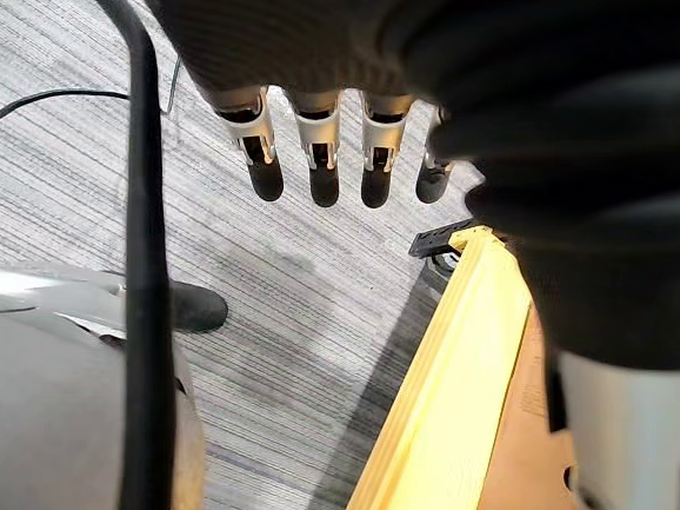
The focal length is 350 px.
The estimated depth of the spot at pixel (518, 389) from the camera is 19.4 inches.
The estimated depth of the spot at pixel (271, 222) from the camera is 24.0 inches.
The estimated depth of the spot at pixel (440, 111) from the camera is 2.7 inches.
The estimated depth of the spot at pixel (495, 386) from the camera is 19.8 inches.
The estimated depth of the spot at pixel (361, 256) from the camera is 26.4 inches.
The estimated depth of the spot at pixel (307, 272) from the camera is 24.6 inches.
